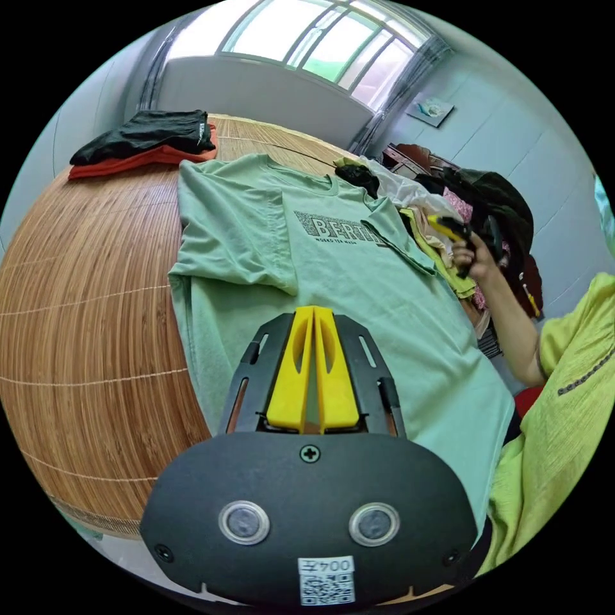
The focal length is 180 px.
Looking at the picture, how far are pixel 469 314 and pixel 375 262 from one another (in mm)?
421

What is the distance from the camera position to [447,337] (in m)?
0.253

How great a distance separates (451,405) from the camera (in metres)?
0.188

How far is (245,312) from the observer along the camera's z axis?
13.4cm

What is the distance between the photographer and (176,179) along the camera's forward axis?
18.3cm

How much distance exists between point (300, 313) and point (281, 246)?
4.05 inches

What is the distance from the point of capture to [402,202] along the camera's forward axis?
434 millimetres

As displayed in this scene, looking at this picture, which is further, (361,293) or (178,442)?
(361,293)

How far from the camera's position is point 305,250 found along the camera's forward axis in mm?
201

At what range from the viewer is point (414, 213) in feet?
1.477

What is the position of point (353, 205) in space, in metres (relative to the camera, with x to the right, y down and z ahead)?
(0.099, -0.239, 0.352)

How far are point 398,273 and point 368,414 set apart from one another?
0.268 m

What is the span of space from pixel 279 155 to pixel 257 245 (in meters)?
0.435

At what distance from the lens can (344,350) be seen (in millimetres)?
89

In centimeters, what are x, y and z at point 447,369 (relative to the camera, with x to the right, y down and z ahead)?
(20.3, 8.1, 21.1)

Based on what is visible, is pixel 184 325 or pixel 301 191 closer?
pixel 184 325

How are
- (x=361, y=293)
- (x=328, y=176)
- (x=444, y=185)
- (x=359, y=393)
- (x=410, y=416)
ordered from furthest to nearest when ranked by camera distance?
1. (x=444, y=185)
2. (x=328, y=176)
3. (x=361, y=293)
4. (x=410, y=416)
5. (x=359, y=393)

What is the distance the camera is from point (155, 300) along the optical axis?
11.0cm

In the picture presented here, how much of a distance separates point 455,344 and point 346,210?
325 millimetres

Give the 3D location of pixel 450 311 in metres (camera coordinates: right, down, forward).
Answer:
(0.299, -0.005, 0.311)

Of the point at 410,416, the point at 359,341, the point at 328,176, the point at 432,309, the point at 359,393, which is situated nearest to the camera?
the point at 359,393

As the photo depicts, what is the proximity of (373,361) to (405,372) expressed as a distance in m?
0.123
